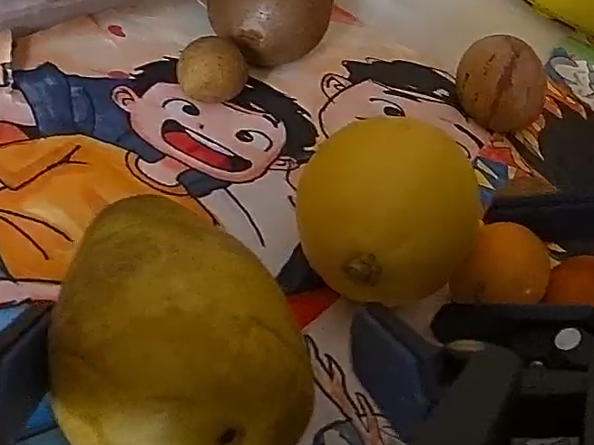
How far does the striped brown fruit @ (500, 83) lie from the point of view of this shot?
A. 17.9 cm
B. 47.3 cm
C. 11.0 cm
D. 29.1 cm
D

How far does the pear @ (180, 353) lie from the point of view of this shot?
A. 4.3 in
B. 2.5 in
A

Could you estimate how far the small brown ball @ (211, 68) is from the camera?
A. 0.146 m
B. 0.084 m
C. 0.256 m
C

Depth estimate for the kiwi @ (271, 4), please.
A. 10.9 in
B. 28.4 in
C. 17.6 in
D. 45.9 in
A

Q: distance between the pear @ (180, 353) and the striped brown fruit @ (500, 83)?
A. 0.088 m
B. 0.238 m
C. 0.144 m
B

